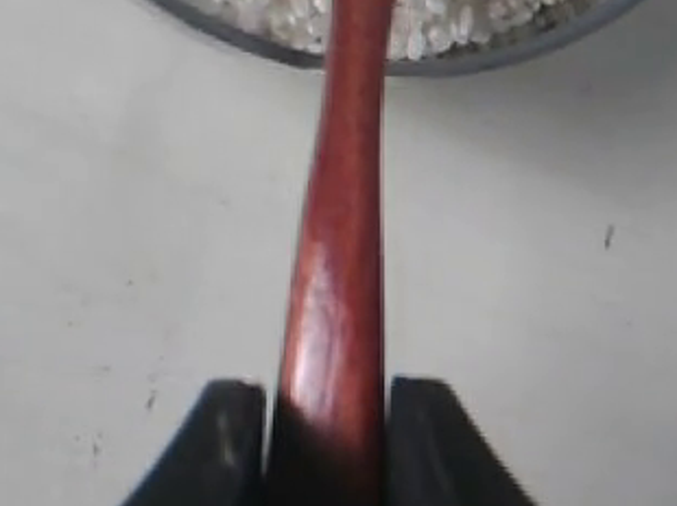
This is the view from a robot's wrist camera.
Depth-wise, of the spot at (x=9, y=275) and the spot at (x=289, y=1), the nearer is the spot at (x=289, y=1).
The depth at the spot at (x=226, y=411) is 11 cm.
The spot at (x=110, y=125) is at a depth of 22 cm.
The direct distance between the spot at (x=658, y=140) and the spot at (x=289, y=1) works out to 11 cm.
In this image, the depth of the spot at (x=53, y=256) is roughly 22 cm.
By my estimate, the spot at (x=658, y=53) is 24 cm from the camera.
